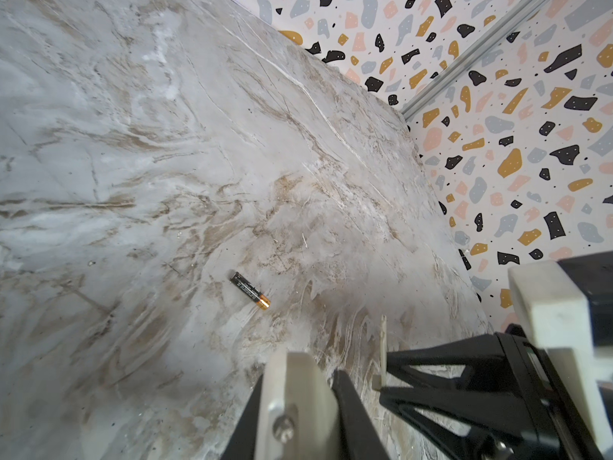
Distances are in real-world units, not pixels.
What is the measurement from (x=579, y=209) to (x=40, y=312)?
821 millimetres

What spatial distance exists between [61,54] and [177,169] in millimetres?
126

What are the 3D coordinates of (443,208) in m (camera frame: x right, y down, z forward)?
(0.379, -0.054, 0.729)

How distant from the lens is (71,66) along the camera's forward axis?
0.226 meters

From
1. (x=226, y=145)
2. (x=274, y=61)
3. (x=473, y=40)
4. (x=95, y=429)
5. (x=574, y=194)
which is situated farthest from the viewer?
(x=473, y=40)

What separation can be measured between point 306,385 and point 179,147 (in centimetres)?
26.1

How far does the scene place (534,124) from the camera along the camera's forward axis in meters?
0.602

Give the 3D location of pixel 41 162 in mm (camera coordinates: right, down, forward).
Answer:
(-191, -45, 184)

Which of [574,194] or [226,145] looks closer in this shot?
[226,145]

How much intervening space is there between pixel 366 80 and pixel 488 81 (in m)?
0.300

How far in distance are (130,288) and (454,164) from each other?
780mm

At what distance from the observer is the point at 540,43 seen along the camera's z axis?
0.602 metres

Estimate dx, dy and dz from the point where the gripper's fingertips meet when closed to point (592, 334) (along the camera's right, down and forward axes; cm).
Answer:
(12.7, -1.3, 2.2)

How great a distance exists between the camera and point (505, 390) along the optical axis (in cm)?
16.5

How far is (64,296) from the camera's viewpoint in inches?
6.39

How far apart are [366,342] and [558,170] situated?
58.2 cm

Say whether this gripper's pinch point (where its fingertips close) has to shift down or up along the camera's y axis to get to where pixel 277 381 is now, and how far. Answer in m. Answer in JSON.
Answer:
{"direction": "up", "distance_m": 0.018}

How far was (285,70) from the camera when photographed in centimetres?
45.1

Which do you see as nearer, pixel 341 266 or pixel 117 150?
pixel 117 150

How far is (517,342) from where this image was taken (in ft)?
0.591

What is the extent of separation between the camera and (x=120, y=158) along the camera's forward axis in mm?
220

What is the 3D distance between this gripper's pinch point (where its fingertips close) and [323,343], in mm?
194

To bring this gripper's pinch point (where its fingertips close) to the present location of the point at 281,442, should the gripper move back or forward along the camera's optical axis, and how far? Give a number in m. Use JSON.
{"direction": "back", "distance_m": 0.035}

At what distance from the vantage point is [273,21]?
0.516 meters

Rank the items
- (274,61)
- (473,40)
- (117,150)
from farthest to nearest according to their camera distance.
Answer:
(473,40) → (274,61) → (117,150)

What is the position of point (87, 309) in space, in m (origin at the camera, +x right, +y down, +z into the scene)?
(-0.146, 0.050, 0.166)

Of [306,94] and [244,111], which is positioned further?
[306,94]
